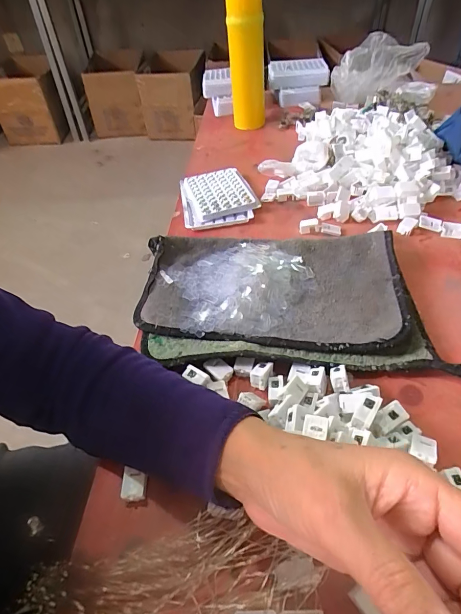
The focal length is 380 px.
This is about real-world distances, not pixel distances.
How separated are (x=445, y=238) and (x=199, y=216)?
1.078 ft

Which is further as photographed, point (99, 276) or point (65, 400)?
point (99, 276)

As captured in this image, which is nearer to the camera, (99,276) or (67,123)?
(99,276)

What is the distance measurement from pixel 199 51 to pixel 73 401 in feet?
6.59

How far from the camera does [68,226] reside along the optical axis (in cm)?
154.4

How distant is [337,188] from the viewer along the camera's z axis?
0.55 m

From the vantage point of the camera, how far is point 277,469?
18.3cm

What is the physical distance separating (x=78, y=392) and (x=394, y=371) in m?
0.28

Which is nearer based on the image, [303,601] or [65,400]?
[303,601]

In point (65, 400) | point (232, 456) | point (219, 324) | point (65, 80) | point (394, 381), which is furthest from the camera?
point (65, 80)

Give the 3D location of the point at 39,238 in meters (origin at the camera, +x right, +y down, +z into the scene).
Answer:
(-0.782, -0.281, 1.558)

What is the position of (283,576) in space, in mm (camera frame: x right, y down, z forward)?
(34, 173, 244)

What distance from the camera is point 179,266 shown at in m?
0.47

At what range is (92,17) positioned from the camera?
2.03m

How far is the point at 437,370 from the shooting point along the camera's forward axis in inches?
13.80

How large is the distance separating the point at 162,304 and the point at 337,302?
19.2cm

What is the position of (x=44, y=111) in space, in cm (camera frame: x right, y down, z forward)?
(-92.7, -97.5, 189.3)

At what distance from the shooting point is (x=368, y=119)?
2.173 feet

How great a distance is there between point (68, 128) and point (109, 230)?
82.4cm

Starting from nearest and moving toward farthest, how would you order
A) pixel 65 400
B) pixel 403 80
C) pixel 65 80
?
pixel 65 400, pixel 403 80, pixel 65 80

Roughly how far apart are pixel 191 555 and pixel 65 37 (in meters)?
2.68

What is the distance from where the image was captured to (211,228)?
0.54 metres

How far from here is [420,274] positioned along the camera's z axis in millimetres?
457
